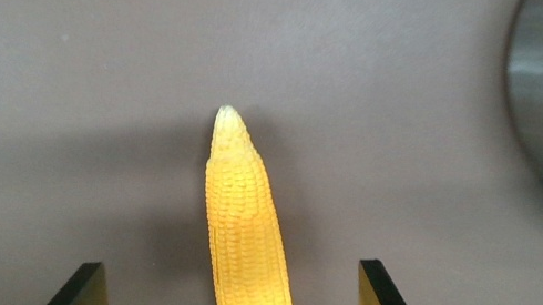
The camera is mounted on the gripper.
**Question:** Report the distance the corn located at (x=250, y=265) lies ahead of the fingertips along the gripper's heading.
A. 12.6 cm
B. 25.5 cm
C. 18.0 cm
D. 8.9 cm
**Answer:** D

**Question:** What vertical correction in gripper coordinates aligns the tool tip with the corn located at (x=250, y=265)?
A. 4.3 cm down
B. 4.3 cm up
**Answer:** A

